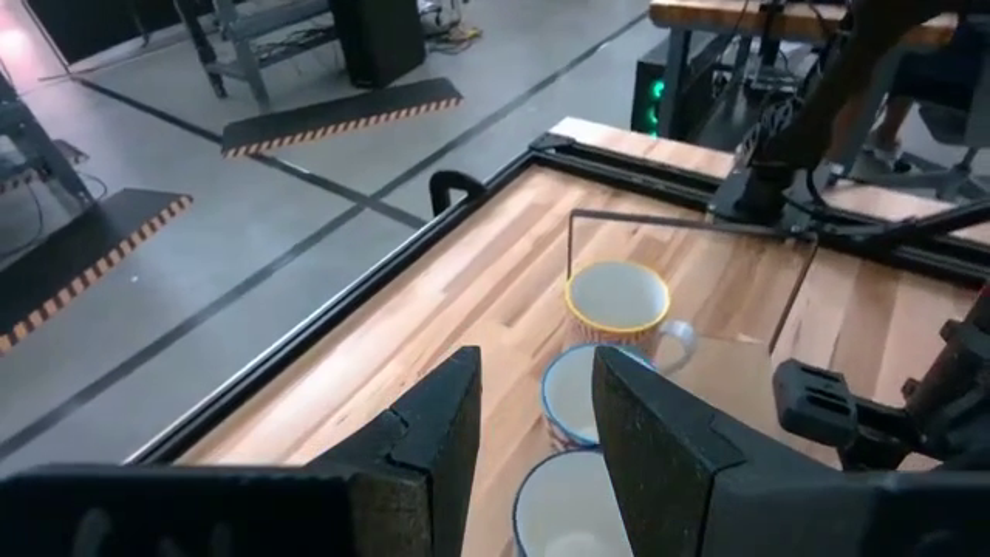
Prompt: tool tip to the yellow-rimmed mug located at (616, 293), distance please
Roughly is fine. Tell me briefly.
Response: That's about 320 millimetres.

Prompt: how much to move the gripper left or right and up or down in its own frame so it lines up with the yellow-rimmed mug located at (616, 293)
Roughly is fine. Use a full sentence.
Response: The gripper should go 87 millimetres to the right and 95 millimetres down.

